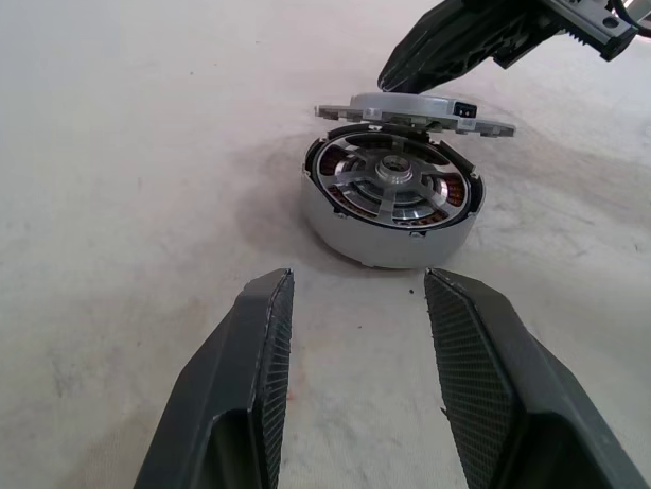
Operator: In this picture, how far from the camera is the spoked rotor @ (392, 180)? A rough figure will do.
Robot: approximately 190 mm
Operator: does the spot at (444, 366) sit closer to the lens than the lid @ (414, 108) does
Robot: yep
Operator: Range to the spot at (262, 247)? A rough figure will do.
Robot: approximately 199 mm
Operator: Quick one: depth of the motor housing @ (388, 231)? A rough figure will do.
Robot: approximately 174 mm
Operator: Is the spot at (60, 333) more in the foreground than the spot at (197, 191)?
Robot: yep
Operator: What's the depth to the spot at (146, 277)? A rough figure will do.
Robot: approximately 180 mm
Operator: How far is it from the lid @ (414, 108) over to the motor housing @ (388, 231)? A rough figure will do.
Robot: approximately 50 mm
Operator: camera to the spot at (192, 160) distance pls
A rough figure will do.
Robot: approximately 243 mm
